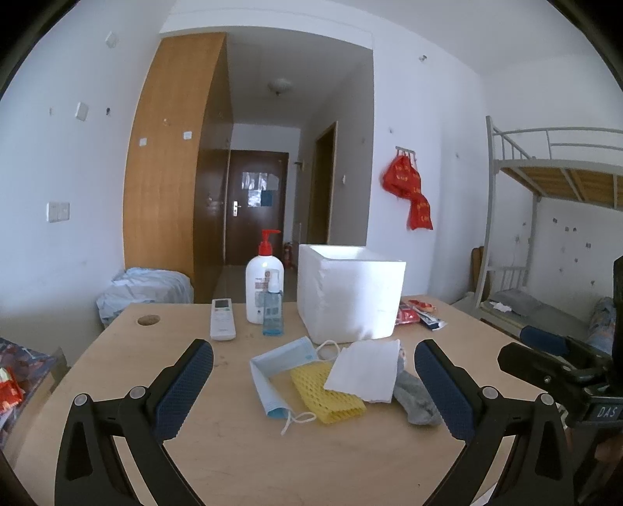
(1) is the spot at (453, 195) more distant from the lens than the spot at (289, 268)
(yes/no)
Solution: no
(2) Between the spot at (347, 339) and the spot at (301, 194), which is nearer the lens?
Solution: the spot at (347, 339)
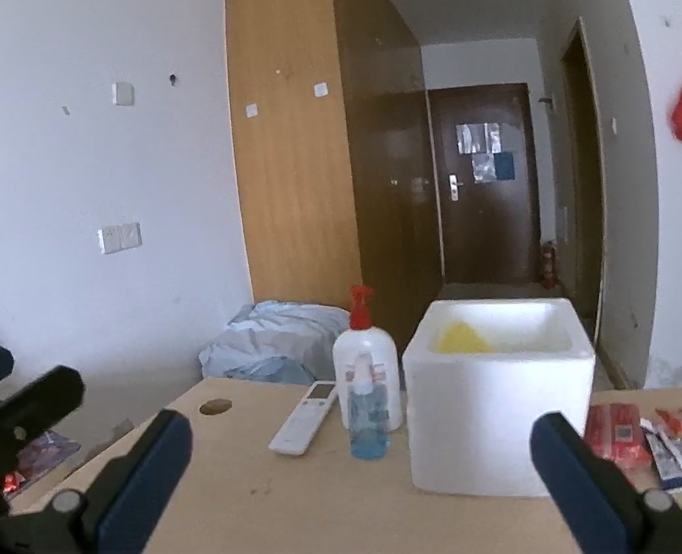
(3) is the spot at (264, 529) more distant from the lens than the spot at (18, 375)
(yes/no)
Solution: no
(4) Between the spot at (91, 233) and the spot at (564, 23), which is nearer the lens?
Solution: the spot at (91, 233)
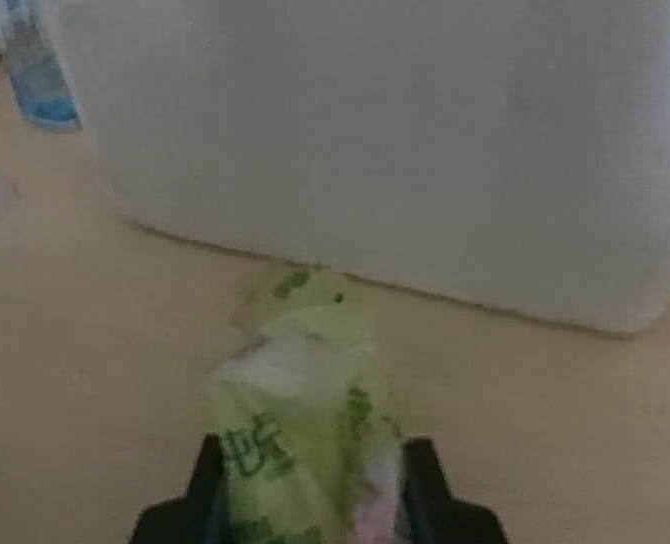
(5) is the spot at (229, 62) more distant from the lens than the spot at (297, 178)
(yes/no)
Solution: no
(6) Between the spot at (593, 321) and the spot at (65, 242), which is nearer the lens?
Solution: the spot at (593, 321)
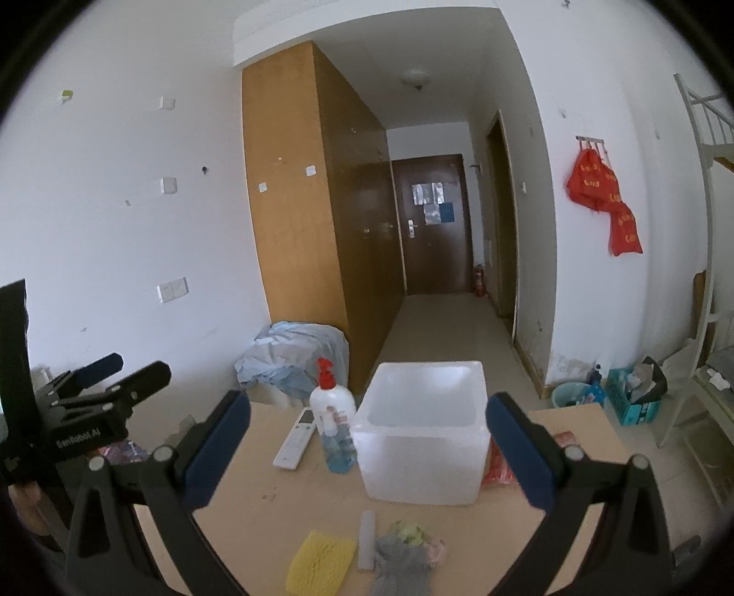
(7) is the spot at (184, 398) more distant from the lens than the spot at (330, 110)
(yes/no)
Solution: no
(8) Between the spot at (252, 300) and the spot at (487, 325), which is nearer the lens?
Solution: the spot at (252, 300)
